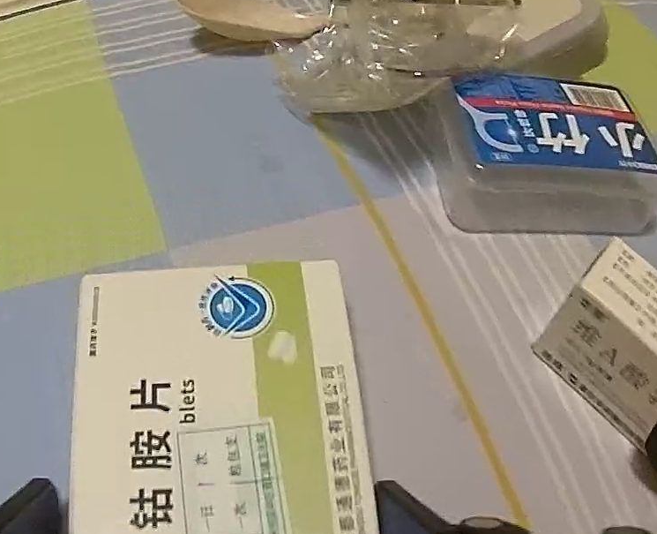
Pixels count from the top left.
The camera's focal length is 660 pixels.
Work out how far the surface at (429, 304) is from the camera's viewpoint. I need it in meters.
around 0.206 meters

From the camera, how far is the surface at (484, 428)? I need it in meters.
around 0.184 meters

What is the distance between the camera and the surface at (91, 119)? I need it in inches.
around 9.4 inches

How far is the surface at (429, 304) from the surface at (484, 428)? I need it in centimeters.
around 4.3 centimeters

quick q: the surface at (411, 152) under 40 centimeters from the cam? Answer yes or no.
yes

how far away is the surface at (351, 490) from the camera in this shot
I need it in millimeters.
around 124 millimeters

